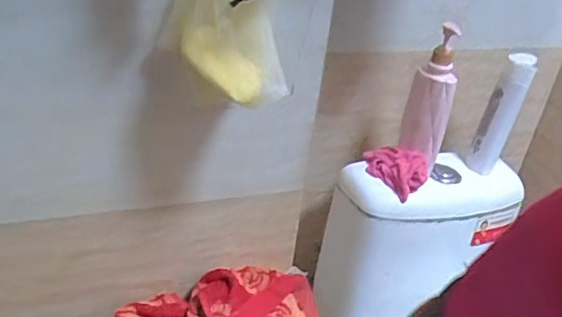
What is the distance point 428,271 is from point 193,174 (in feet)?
2.037

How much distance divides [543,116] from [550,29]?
21.1 centimetres

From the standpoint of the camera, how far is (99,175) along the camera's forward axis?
496mm

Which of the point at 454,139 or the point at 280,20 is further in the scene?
the point at 454,139

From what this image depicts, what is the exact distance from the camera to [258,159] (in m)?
0.537

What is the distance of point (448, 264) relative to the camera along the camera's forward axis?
1.002 meters

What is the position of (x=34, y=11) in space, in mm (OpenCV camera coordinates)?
(-188, -112, 414)

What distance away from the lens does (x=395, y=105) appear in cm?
104.8

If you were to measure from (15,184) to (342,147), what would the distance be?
2.193 feet

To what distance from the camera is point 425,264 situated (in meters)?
0.984

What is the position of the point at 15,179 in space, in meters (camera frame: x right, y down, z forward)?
(-0.238, 0.019, 0.488)

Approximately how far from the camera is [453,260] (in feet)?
3.286

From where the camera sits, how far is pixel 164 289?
59.0cm

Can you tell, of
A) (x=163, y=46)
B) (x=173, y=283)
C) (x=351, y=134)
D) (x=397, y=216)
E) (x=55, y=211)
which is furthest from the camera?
(x=351, y=134)

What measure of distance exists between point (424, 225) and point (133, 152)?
23.62 inches

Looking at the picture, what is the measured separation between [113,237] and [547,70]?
979 millimetres

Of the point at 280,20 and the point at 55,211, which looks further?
the point at 55,211

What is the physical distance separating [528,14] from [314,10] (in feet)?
2.477

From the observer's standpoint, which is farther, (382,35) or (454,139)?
(454,139)

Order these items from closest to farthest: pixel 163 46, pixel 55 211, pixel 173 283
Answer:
pixel 163 46 < pixel 55 211 < pixel 173 283

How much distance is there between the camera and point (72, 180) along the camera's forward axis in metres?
0.493

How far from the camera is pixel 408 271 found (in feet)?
3.222

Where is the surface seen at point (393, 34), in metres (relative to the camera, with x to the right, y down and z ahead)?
(0.197, -0.217, 0.955)
